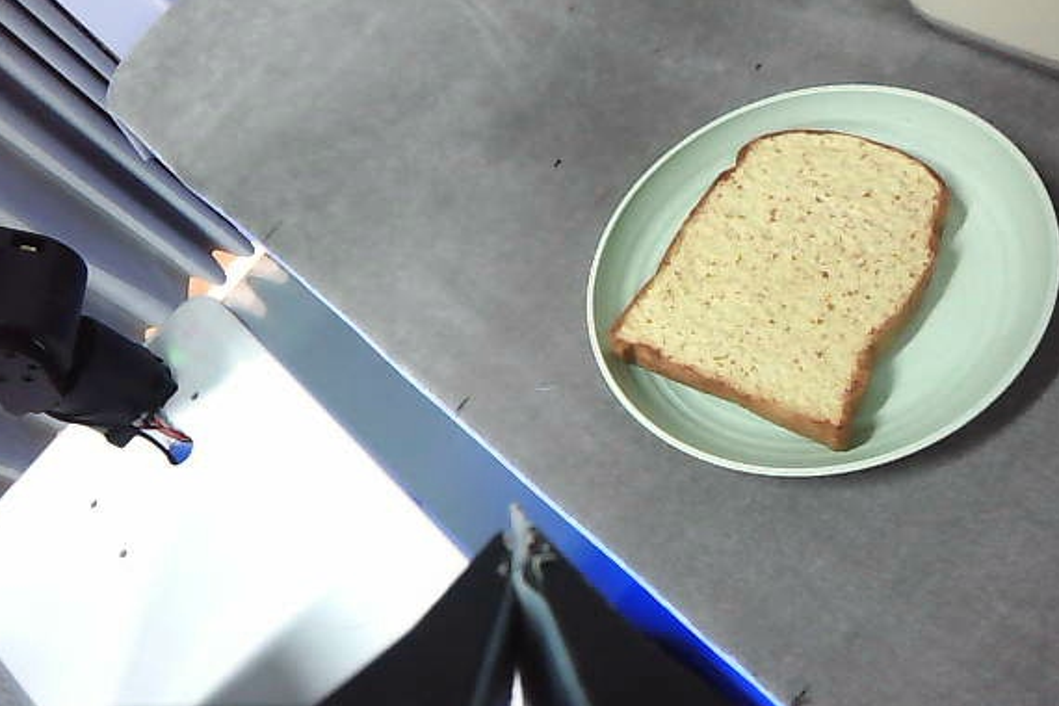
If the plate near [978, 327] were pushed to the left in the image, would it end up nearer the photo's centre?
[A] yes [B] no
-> [A]
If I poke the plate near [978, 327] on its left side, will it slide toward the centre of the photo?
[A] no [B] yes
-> [A]
